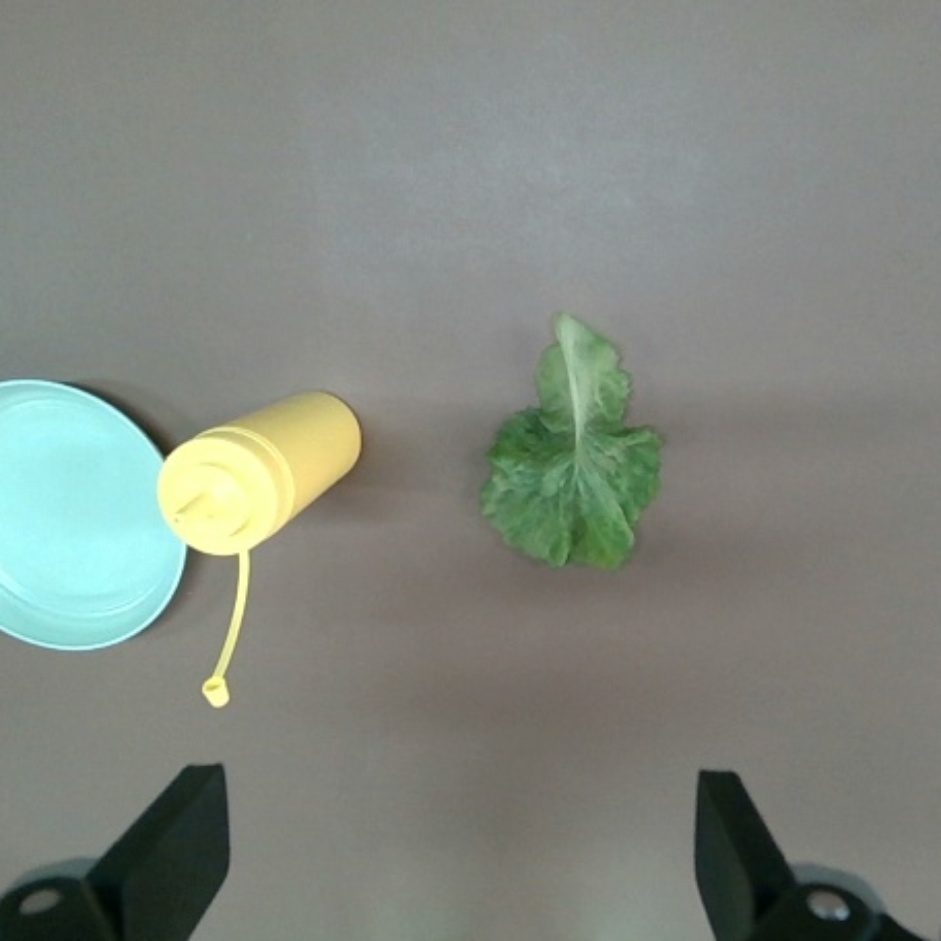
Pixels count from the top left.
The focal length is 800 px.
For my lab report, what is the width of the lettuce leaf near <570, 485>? 4 inches
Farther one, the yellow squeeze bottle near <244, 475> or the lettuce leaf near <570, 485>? The lettuce leaf
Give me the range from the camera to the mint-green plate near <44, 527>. 23 inches
